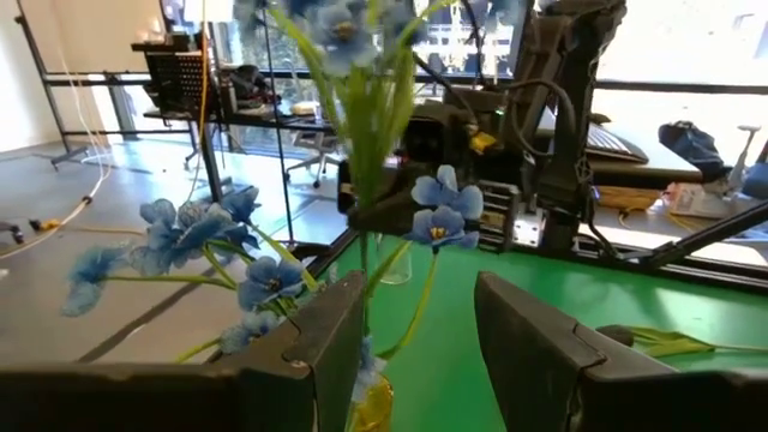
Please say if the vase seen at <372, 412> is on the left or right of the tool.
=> left
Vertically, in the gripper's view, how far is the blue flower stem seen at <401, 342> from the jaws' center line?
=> 251 mm down
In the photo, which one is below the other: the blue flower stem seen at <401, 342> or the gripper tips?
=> the blue flower stem seen at <401, 342>
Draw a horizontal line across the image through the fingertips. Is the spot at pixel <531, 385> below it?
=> yes
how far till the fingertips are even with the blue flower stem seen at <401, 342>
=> roughly 304 mm
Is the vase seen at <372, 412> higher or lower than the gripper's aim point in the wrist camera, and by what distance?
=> 203 mm down
